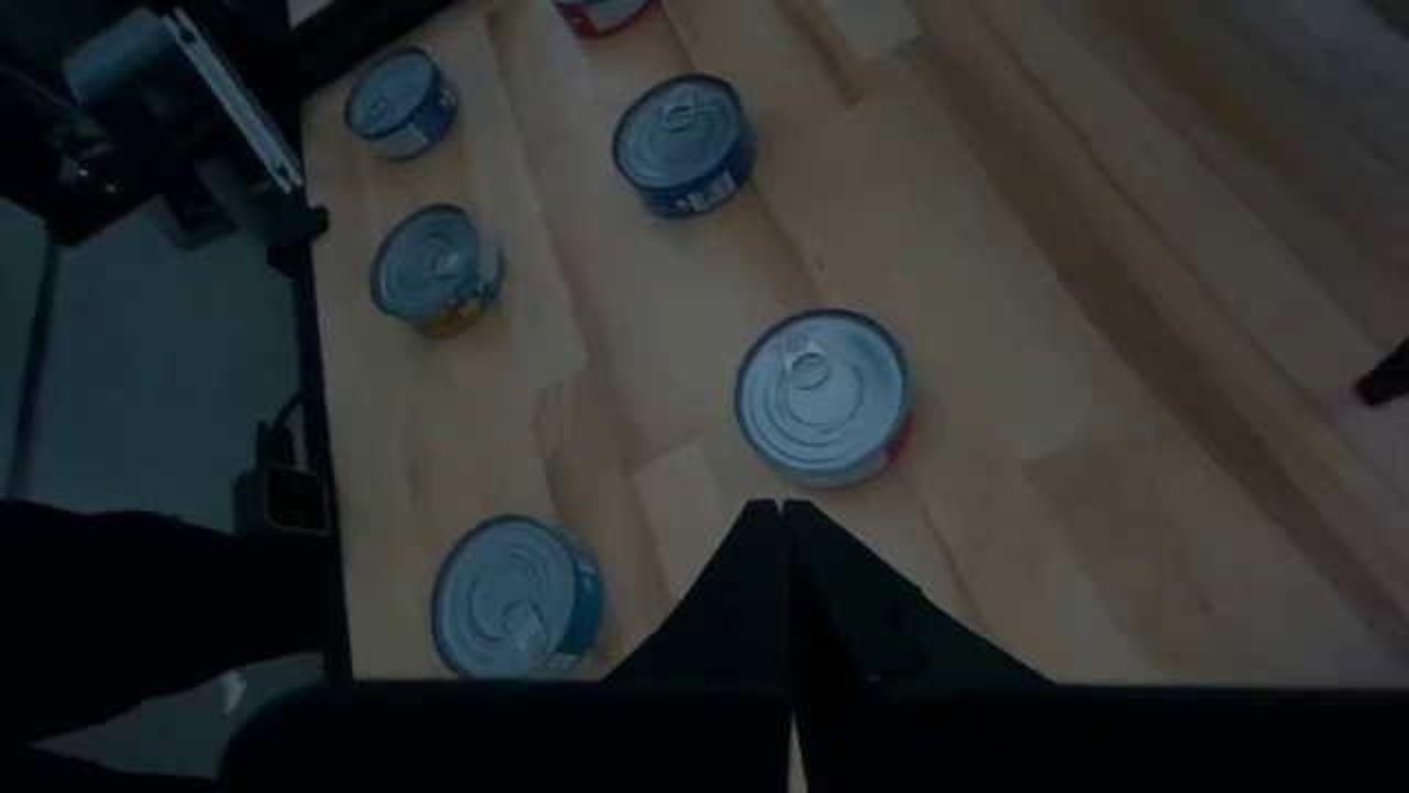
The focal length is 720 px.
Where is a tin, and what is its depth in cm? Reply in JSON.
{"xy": [824, 373], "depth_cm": 34.6}
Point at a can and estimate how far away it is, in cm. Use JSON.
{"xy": [683, 142], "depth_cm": 43.5}
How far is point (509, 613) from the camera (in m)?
0.359
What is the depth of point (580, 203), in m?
0.488
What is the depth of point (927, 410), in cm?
35.7
